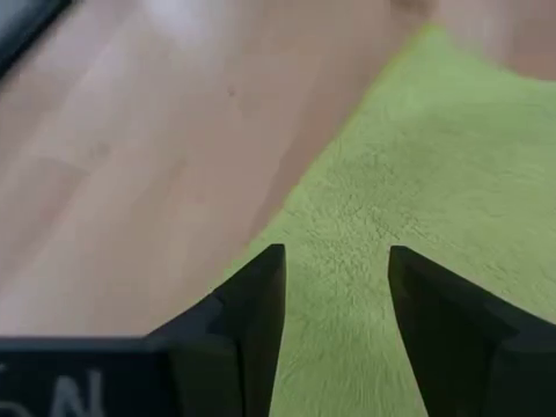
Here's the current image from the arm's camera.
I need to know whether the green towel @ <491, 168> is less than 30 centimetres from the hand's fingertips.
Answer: yes
